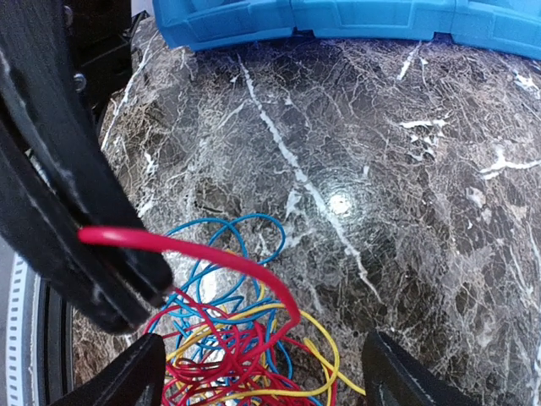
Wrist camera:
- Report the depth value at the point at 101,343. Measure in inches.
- 7.2 inches
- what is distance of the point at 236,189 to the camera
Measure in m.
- 0.212 metres
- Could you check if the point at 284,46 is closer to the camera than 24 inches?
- yes
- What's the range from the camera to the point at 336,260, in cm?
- 17.0 centimetres
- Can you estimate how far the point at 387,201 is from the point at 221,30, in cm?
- 23.8 centimetres
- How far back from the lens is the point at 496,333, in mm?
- 121 millimetres
